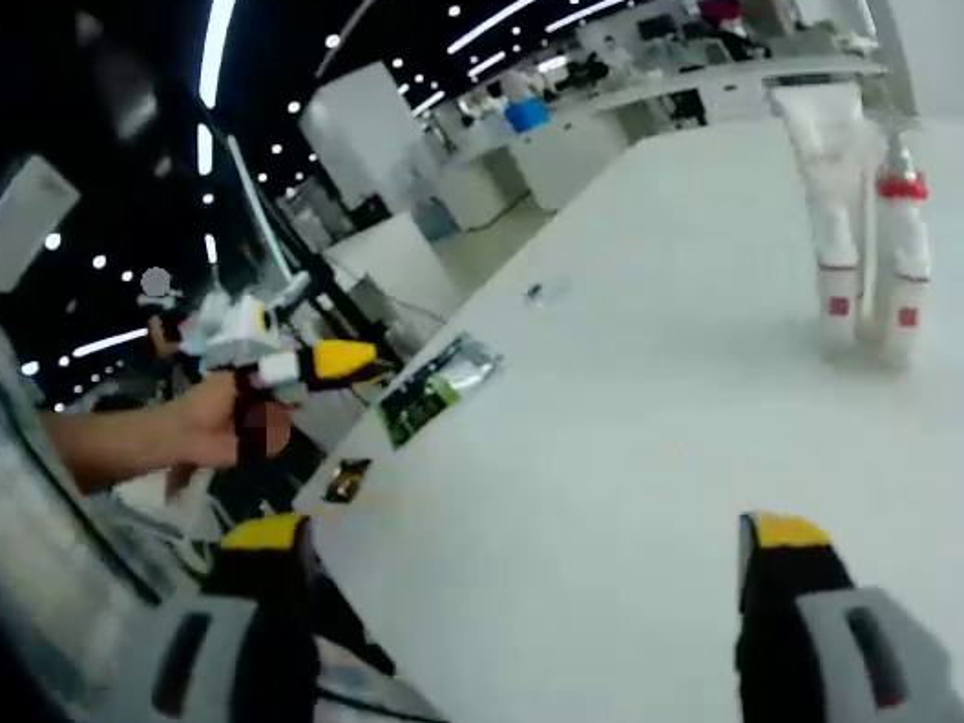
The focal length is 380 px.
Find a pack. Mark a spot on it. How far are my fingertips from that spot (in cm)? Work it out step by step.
Where the fingertips would meet: pixel (558, 505), depth ≈ 12.8 cm
Pack: pixel (428, 387), depth ≈ 44.1 cm
Ahead = object depth − fingertip depth = 44.1 − 12.8 = 31.3 cm
Right of the fingertips ≈ -12.8 cm
Down from the fingertips ≈ -1.0 cm
Total distance = √(ahead² + right² + down²) = √(31.3² + (-12.8)² + (-1.0)²) = 33.8 cm
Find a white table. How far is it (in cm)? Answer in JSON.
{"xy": [638, 428], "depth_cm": 26.5}
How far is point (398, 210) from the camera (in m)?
3.972
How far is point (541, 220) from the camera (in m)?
2.956
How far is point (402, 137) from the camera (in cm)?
382.5
